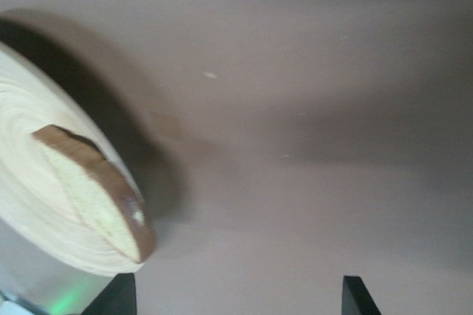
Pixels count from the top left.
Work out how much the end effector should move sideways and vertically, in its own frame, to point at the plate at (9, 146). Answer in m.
It's 0.272 m left and 0.044 m up.
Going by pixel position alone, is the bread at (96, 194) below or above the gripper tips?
The bread at (96, 194) appears above the gripper tips in the 2D image.
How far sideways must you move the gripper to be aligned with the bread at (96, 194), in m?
Something like 0.127 m left.
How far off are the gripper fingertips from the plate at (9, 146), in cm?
36.1 cm, roughly.
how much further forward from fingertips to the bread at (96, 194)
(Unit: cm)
Something like 12.7 cm.
